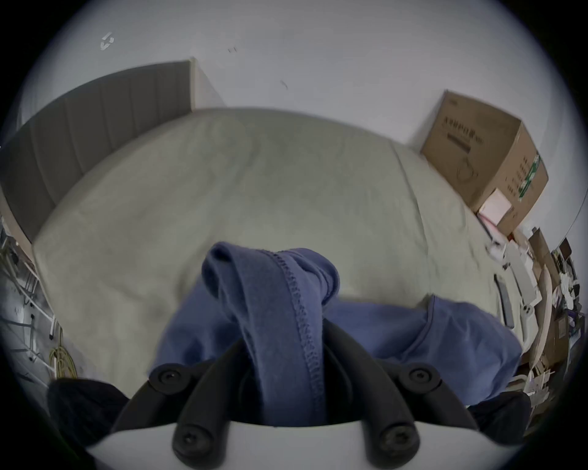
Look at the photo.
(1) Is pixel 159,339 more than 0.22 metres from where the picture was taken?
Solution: no
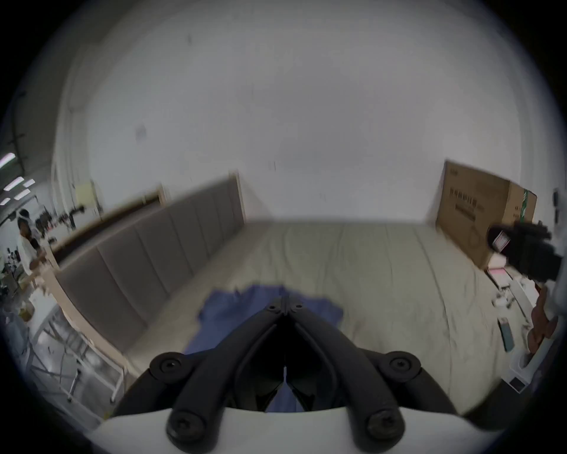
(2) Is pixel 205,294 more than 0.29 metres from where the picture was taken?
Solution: yes
